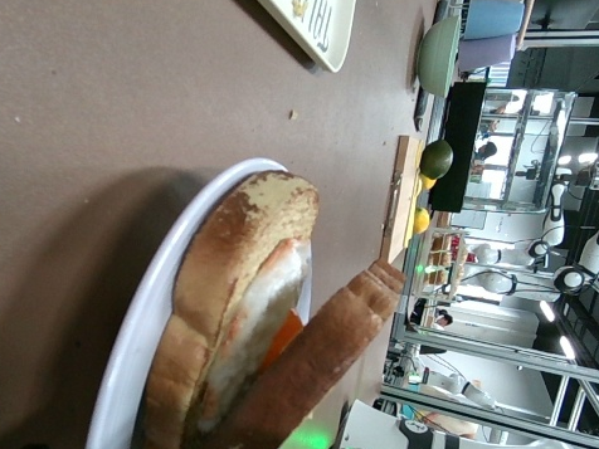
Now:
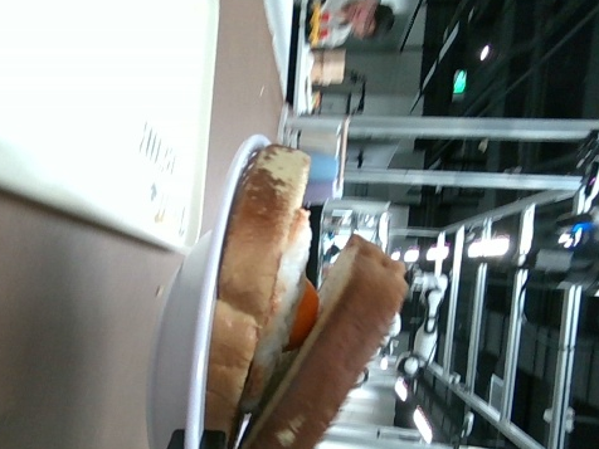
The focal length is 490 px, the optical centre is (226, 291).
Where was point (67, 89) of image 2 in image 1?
out of view
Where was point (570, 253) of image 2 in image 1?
out of view
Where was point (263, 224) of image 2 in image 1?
moved
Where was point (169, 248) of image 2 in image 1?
[313, 56]
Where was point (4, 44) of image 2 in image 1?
out of view
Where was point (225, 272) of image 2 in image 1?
moved
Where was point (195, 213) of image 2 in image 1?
[344, 24]
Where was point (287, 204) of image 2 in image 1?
moved
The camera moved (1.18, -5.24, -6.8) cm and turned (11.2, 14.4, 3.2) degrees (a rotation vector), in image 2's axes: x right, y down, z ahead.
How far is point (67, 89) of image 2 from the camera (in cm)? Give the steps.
Match in image 1: out of view, so can't triangulate
Depth ≈ 23.8 cm
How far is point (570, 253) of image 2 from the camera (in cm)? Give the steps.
Match in image 1: out of view, so can't triangulate
Depth ≈ 77.7 cm
